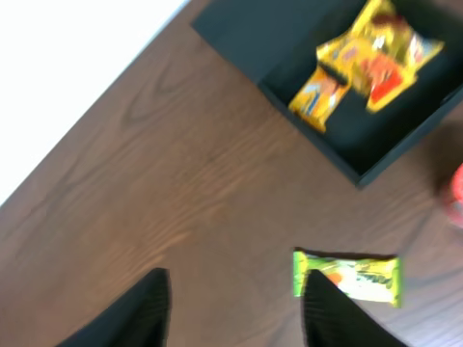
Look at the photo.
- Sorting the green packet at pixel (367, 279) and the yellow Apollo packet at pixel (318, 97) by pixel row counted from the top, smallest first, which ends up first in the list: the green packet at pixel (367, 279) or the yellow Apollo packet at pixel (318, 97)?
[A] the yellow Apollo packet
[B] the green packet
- [A] the yellow Apollo packet
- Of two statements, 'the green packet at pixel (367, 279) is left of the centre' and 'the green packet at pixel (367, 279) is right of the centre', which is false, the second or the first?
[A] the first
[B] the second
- [A] the first
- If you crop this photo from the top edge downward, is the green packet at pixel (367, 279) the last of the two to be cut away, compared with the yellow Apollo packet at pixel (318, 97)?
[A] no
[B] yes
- [B] yes
